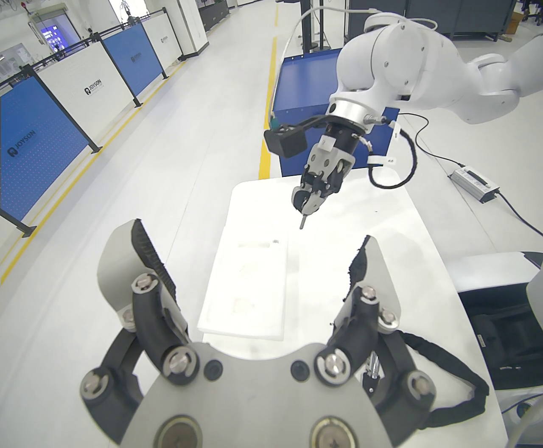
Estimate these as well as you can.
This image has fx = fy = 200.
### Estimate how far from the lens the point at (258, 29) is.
The distance from the camera to the point at (258, 29) is 5033 mm.

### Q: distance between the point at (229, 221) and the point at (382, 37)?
The distance separating the point at (229, 221) and the point at (382, 37) is roughly 586 mm.

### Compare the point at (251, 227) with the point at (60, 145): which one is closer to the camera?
Of the point at (251, 227) and the point at (60, 145), the shallower in depth is the point at (251, 227).

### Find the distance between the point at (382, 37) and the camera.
Looking through the camera, the point at (382, 37) is about 231 mm away.

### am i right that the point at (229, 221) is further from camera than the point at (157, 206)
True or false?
False

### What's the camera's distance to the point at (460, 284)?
From the lens, the point at (460, 284) is about 671 mm away.

